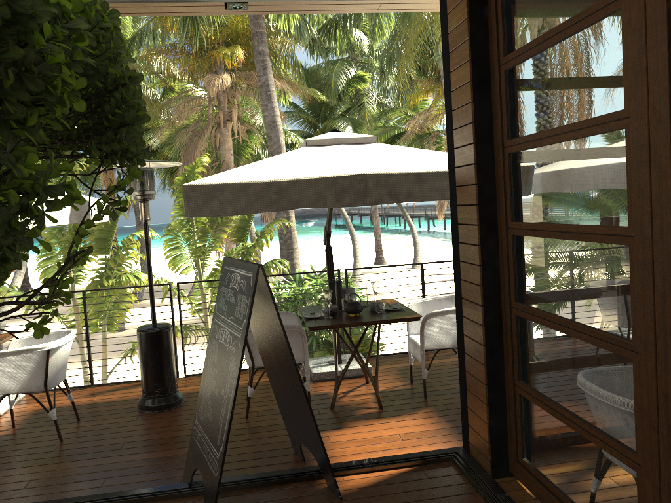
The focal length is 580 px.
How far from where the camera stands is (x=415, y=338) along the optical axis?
514 centimetres

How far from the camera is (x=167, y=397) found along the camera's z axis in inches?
199

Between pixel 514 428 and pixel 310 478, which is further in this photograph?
pixel 310 478

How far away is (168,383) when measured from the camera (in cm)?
508

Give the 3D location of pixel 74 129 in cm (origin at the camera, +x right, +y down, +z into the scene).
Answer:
(-52, -22, 116)

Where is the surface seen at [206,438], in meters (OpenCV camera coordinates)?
(-0.75, 1.15, 3.36)

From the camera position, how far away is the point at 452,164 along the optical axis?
367 centimetres

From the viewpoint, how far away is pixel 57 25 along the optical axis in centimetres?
67

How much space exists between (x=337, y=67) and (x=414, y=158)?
29.0 m

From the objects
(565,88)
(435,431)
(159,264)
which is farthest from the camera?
(159,264)

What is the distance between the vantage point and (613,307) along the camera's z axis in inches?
93.7

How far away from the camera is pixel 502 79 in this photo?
319cm

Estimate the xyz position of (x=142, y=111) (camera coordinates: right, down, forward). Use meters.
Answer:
(-0.37, -0.25, 1.12)

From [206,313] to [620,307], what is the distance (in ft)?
34.4

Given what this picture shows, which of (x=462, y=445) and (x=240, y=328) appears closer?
(x=240, y=328)

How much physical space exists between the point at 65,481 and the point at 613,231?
3594 millimetres

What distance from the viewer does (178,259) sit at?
12.1m

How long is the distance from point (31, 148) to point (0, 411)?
5.43 metres

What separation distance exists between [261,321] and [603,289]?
1928 mm

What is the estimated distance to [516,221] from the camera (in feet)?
10.4

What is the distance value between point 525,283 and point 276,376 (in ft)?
5.36

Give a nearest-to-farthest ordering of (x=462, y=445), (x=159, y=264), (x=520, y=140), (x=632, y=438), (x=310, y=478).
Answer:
(x=632, y=438) < (x=520, y=140) < (x=310, y=478) < (x=462, y=445) < (x=159, y=264)

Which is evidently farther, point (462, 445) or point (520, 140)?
point (462, 445)
